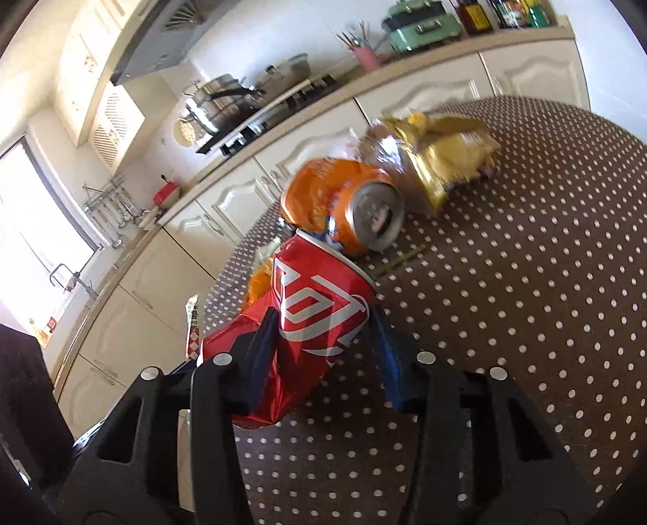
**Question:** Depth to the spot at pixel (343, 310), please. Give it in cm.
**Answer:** Roughly 9.8 cm.

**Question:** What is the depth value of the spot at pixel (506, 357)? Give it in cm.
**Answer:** Roughly 9.0 cm.

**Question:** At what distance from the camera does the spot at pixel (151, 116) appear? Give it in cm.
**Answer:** Roughly 104.4 cm.

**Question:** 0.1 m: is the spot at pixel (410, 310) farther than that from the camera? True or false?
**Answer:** True.

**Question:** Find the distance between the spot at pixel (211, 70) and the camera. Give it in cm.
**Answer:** Roughly 101.6 cm.

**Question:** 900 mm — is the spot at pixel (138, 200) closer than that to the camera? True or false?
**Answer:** False.

